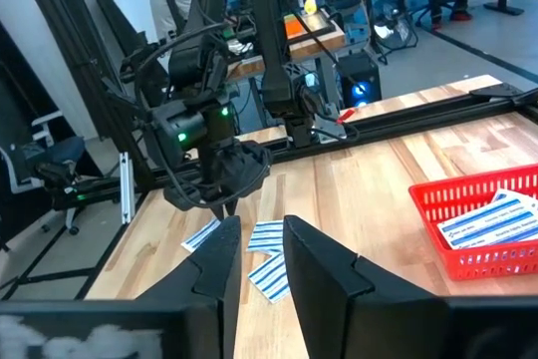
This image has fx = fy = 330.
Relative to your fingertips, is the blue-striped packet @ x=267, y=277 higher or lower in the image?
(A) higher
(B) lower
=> B
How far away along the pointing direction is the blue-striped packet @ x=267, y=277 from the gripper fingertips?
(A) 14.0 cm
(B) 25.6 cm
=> B
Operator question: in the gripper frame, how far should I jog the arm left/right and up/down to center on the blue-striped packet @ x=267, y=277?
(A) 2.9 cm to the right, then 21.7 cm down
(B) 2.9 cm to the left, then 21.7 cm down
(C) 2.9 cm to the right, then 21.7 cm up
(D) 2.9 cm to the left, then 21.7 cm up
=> A
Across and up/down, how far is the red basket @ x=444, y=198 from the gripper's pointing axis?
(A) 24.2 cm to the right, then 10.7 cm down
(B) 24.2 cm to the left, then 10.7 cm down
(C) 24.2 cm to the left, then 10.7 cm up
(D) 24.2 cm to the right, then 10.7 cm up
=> A
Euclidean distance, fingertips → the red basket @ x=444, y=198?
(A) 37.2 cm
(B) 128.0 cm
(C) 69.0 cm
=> A
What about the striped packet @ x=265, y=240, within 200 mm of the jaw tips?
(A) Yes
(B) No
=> B
